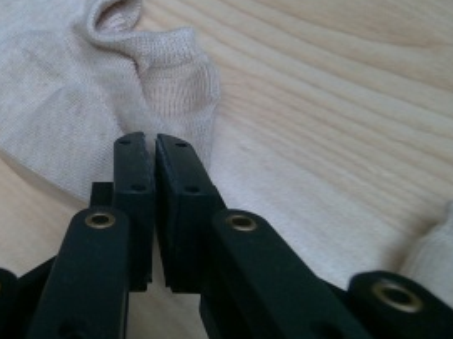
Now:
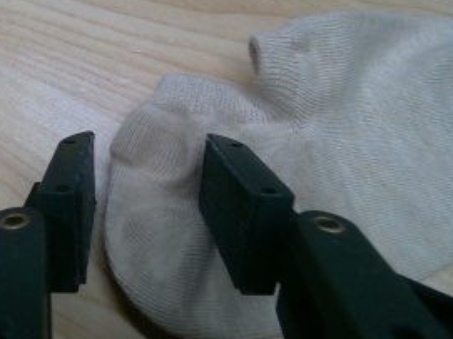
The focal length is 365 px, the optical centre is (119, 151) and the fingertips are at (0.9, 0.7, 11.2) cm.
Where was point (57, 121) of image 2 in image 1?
[320, 215]
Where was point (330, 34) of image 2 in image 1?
out of view
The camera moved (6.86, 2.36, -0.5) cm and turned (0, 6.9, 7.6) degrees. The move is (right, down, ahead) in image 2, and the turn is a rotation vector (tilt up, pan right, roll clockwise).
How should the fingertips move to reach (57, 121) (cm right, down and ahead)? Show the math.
Same point in image 1: (320, 215)
Lens distortion: small
Corrected for the turn = (320, 215) rotated by (0, -6.9, -7.6) degrees = (272, 189)
Disparity in x = 272 − 57 = 215 px
Pixels from centre = 272 − 119 = 153 px
Depth = (focal length × move right − pixels from centre × move ahead) ÷ disparity = (365 × 6.86 − 153 × (-0.5)) ÷ 215 = (2503.9 − (-76.5)) ÷ 215 = 2580.4 ÷ 215 = 12.0 cm
Right of the camera = (x − centre x) × depth ÷ focal length = (57 − 119) × 12.0 ÷ 365 = -2.0 cm
Down from the camera = (y − centre y) × depth ÷ focal length = (121 − 151) × 12.0 ÷ 365 = -1.0 cm
From the fingertips = (right, down, depth) − fingertips = (-2.0, -1.0, 12.0) − (0.9, 0.7, 11.2) = (-2.9, -1.7, 0.8) cm
If I closed now, would that point be between the fingertips? maybe
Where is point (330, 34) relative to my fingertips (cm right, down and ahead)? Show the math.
Same point in image 1: out of view, so can't triangulate
Depth by eye ≈ 12.2 cm
Right of the camera = (x − centre x) × depth ÷ focal length = (330 − 119) × 12.2 ÷ 365 = 7.1 cm
Down from the camera = (y − centre y) × depth ÷ focal length = (34 − 151) × 12.2 ÷ 365 = -3.9 cm
From the fingertips = (right, down, depth) − fingertips = (7.1, -3.9, 12.2) − (0.9, 0.7, 11.2) = (6.2, -4.6, 1.0) cm
If I closed now, would that point be between the fingertips? no
